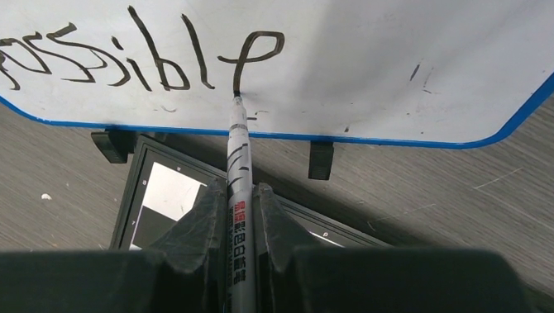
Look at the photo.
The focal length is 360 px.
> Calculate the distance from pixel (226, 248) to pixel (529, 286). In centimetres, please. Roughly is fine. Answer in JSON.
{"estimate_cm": 23}
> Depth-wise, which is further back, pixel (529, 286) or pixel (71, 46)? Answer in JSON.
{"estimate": "pixel (529, 286)"}
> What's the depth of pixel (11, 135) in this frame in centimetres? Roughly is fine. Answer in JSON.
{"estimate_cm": 28}
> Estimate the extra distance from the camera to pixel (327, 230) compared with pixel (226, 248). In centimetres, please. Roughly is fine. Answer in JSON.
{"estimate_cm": 13}
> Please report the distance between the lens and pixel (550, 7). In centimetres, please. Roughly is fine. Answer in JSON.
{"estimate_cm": 11}
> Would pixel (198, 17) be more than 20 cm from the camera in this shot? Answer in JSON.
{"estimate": false}
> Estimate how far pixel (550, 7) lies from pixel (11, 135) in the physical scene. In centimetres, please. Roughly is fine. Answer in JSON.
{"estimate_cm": 34}
